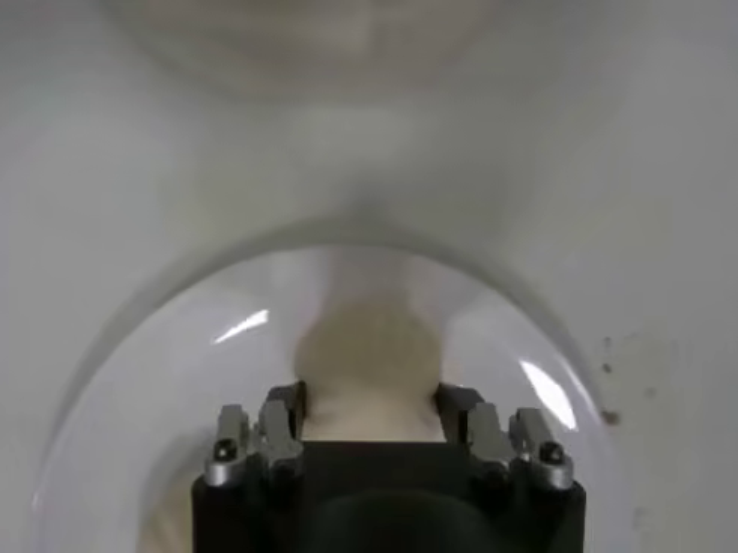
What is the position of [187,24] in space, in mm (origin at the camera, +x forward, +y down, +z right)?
(308, -160, -116)

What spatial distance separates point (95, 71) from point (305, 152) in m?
0.141

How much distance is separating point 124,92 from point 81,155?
1.87 inches

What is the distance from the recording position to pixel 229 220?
11.77 inches

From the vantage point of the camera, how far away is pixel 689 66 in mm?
360

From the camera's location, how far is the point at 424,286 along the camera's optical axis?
0.296 metres

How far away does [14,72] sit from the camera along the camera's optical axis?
0.962 ft

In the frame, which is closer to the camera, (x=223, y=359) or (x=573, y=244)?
(x=223, y=359)

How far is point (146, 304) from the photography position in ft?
0.940

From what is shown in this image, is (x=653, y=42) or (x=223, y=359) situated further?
(x=653, y=42)

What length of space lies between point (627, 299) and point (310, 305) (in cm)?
20.9

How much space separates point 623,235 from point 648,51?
0.449 feet

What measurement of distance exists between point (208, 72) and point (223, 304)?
0.149 m

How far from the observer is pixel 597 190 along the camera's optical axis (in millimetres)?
338

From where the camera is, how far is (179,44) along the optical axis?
1.010 feet

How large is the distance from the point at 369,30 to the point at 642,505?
352mm

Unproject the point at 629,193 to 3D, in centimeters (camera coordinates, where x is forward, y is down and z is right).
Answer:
(34.1, -5.7, 17.6)

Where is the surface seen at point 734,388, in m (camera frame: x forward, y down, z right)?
(0.334, 0.074, 0.242)

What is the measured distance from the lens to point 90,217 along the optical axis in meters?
0.288

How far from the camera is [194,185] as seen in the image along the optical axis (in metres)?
0.299

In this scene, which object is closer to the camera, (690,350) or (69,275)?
(69,275)
